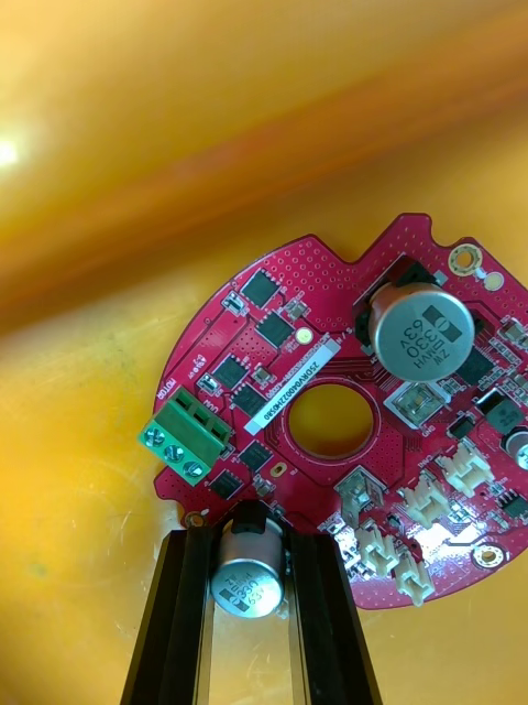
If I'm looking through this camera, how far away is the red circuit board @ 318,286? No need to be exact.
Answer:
9 cm
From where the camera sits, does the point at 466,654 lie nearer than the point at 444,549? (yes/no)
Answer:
no
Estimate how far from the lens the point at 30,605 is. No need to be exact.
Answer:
12 cm
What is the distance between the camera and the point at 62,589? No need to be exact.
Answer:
11 cm
